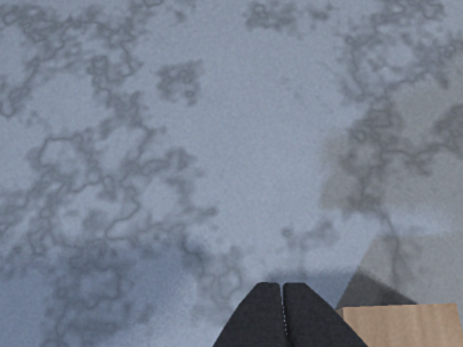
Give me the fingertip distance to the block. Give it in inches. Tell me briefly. 1.8 inches.
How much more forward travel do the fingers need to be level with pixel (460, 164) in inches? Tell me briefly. Estimated 2.7 inches.
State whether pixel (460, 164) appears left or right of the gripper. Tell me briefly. It's right for pixel (460, 164).
